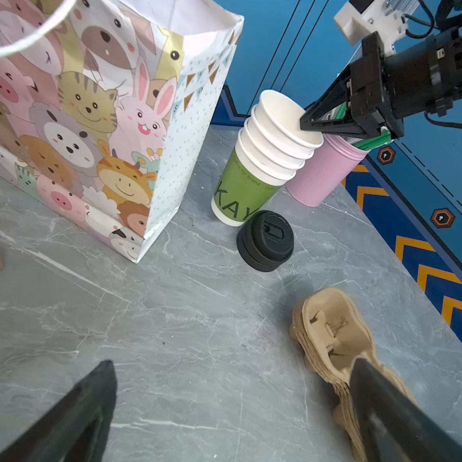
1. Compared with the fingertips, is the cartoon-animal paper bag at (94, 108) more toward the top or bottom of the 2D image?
top
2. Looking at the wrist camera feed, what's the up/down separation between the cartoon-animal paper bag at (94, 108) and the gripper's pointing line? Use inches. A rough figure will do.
up: 3
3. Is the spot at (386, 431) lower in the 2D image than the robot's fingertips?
yes
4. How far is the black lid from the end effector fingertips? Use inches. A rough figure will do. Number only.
12
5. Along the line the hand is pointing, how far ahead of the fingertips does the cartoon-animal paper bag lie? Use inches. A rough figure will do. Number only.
6
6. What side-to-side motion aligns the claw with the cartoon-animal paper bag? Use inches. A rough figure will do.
left: 5
